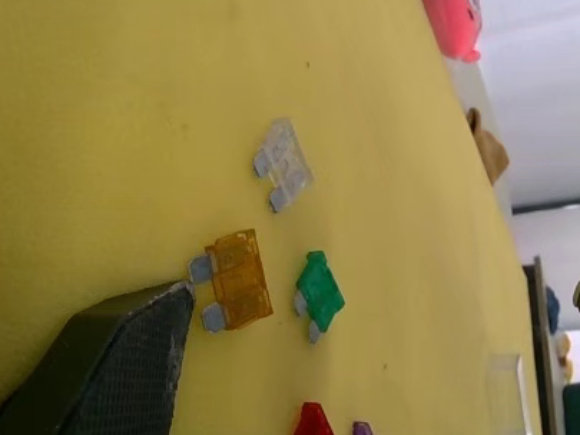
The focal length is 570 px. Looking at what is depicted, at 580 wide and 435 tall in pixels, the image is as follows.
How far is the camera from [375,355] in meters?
0.19

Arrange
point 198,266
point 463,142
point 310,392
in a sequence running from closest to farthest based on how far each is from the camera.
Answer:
point 198,266, point 310,392, point 463,142

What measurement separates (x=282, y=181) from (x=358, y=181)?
0.214ft

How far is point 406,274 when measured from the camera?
0.24 meters

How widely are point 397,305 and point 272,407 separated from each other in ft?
0.35

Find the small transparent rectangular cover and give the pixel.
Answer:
[509, 417]

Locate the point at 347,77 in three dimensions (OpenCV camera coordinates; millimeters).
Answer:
(22, -52, 216)

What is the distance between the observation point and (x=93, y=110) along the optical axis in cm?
9.6

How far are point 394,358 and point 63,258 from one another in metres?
0.15

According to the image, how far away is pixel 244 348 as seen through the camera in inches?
4.81

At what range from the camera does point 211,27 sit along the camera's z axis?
13.5 centimetres

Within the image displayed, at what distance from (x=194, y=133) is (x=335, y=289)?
6.5 centimetres

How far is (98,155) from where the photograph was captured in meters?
0.10

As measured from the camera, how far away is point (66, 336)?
7.5 centimetres

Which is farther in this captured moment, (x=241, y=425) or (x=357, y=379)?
(x=357, y=379)

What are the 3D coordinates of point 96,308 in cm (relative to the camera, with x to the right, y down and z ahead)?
(-2.7, 1.3, 8.2)

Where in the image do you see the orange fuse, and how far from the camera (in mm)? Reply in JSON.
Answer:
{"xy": [239, 278], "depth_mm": 115}

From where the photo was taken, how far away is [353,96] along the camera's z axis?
219 millimetres

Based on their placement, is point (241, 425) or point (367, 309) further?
point (367, 309)
